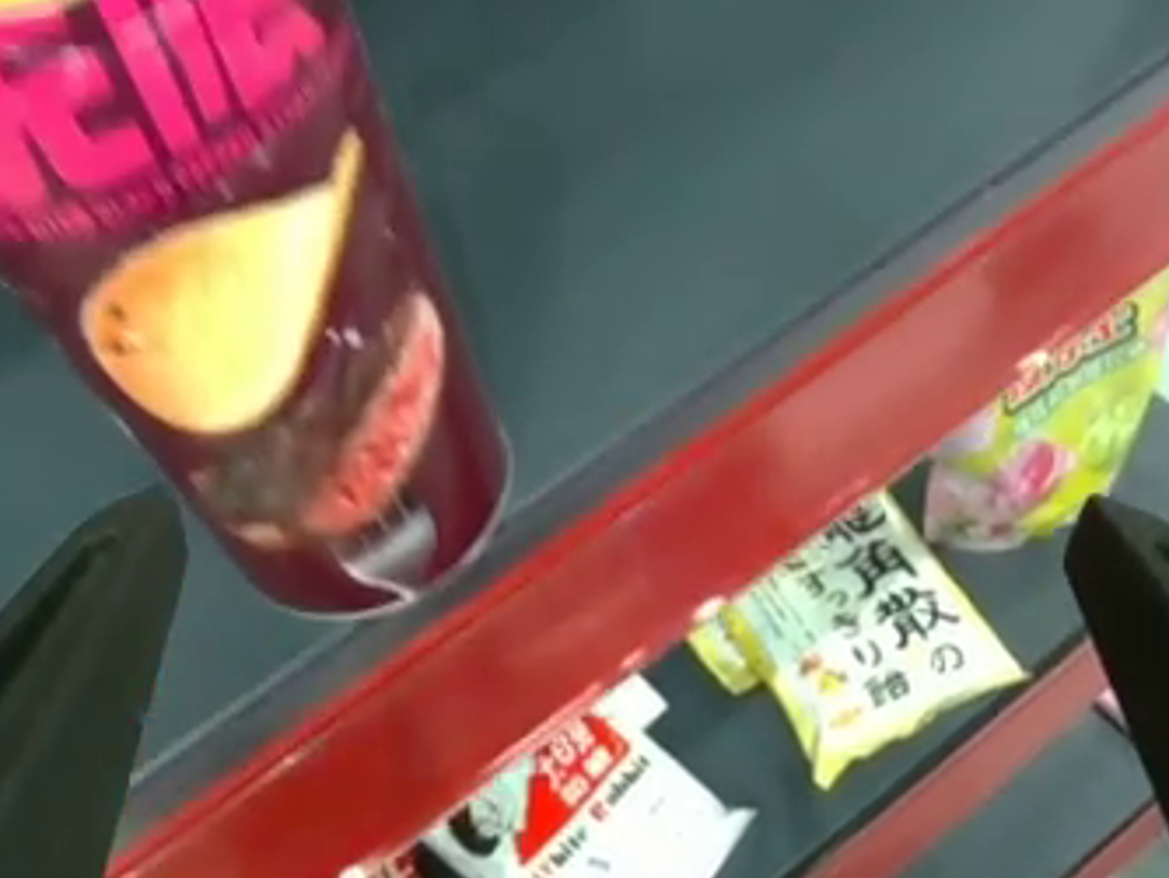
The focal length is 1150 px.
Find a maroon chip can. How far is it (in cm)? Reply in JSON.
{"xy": [110, 78], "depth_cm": 13.5}
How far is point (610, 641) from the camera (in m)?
0.25
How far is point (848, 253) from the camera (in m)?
0.26
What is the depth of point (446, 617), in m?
0.23
